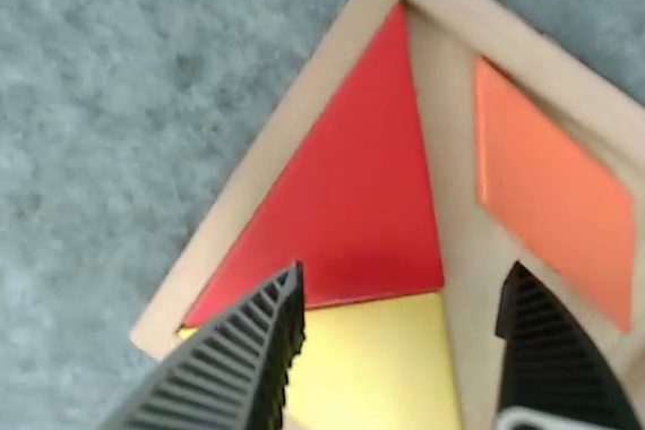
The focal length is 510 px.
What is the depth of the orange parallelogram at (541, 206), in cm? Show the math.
Actual span ≈ 2.5 cm
Edge pixels: (516, 235), (588, 154)
Span in the image = √((588 − 516)² + (235 − 154)²) = 108 px
Depth = focal length × actual span ÷ span in the image = 510 × 2.5 ÷ 108 = 11.8 cm
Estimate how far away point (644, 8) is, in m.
0.122
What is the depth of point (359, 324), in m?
0.128
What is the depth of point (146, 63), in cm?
13.4
